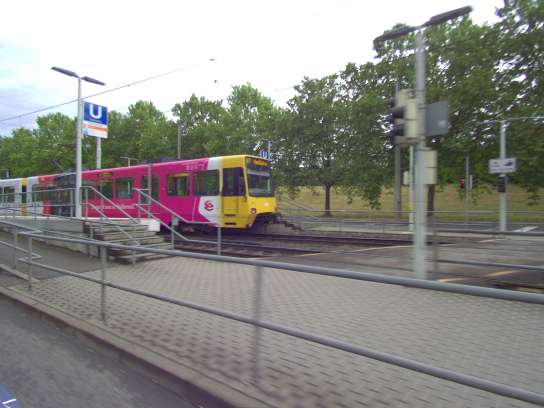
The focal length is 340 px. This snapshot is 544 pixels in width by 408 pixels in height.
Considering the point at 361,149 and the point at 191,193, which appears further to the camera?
the point at 361,149

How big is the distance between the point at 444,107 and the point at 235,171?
31.8 feet

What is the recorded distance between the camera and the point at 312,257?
28.8 ft

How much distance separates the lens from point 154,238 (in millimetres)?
9130

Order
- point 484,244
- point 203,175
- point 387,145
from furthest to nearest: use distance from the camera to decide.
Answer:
point 387,145, point 203,175, point 484,244

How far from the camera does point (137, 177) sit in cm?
1698

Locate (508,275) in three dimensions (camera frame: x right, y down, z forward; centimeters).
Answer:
(421, 124, 635)

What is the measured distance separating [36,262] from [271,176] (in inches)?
409

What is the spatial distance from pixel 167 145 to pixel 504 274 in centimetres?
4401

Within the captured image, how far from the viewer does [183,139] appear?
4453 centimetres

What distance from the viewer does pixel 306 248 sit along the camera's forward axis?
38.7 ft

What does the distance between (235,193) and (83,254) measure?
6.72 meters

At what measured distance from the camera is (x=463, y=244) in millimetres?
11222

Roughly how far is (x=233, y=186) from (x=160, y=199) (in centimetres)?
431

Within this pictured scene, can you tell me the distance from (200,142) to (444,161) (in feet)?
89.7

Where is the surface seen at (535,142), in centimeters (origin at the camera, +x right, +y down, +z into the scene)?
(1523, -345, 2066)

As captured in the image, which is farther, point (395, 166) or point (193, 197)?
point (395, 166)

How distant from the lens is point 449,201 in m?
41.9

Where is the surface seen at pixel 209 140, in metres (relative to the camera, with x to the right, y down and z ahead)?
(-7.63, -7.56, 41.22)

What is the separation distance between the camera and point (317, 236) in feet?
49.8

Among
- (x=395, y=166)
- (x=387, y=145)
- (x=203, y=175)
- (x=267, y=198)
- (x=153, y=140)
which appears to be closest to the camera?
(x=267, y=198)

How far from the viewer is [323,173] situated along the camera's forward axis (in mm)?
38275

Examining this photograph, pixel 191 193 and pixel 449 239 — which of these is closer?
pixel 449 239
